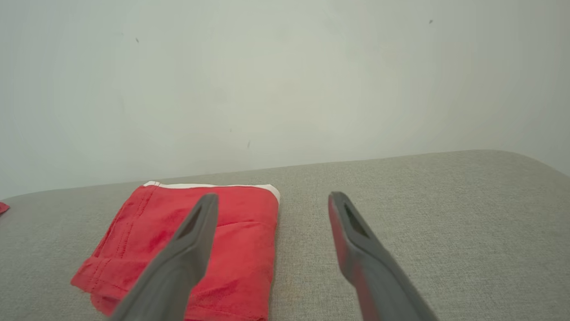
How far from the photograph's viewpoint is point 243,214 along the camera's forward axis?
0.27 m

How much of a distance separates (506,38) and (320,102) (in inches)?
14.34

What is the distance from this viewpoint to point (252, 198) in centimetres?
28.9

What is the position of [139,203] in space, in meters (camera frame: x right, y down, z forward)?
(-0.151, 0.045, 0.279)

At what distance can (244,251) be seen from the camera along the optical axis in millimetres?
222

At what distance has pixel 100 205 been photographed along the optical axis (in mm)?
422

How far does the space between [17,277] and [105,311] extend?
0.547ft

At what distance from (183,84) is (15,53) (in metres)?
0.39

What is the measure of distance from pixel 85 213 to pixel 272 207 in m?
0.31

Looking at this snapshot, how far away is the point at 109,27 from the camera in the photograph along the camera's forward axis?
1.896ft

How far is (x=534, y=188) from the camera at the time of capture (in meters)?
0.33

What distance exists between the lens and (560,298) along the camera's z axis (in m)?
0.19

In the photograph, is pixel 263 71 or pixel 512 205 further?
pixel 263 71

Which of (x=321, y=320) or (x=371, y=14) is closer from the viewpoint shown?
(x=321, y=320)

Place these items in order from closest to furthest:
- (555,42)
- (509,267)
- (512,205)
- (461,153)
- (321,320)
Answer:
1. (321,320)
2. (509,267)
3. (512,205)
4. (461,153)
5. (555,42)

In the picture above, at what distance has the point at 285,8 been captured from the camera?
1.791 feet

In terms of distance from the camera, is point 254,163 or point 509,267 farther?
point 254,163

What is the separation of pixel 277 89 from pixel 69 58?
17.91 inches

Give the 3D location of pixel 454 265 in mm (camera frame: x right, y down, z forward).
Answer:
(148, 92, 231)

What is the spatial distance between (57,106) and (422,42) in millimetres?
803

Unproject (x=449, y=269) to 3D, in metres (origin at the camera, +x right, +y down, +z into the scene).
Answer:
(0.142, 0.094, 0.227)

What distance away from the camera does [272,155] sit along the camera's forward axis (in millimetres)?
648

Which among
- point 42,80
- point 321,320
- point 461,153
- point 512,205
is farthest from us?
point 42,80
